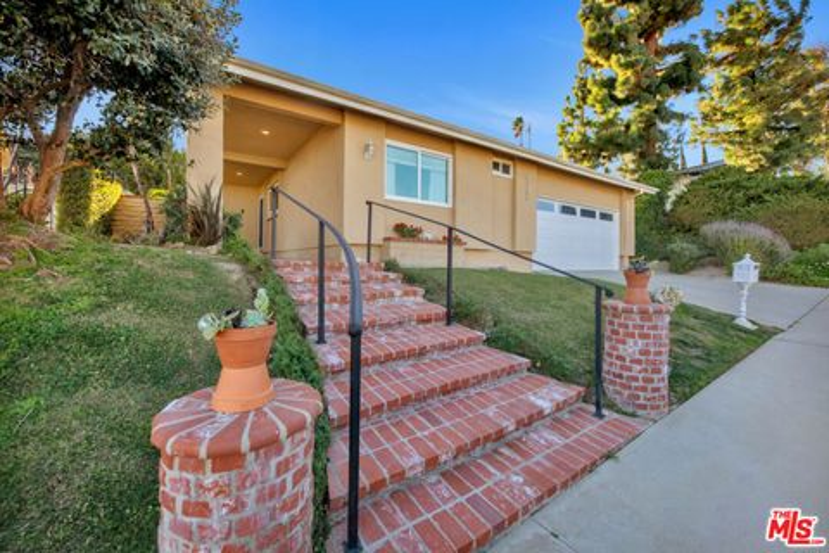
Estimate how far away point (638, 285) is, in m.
3.092
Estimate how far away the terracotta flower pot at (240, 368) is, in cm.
135.4
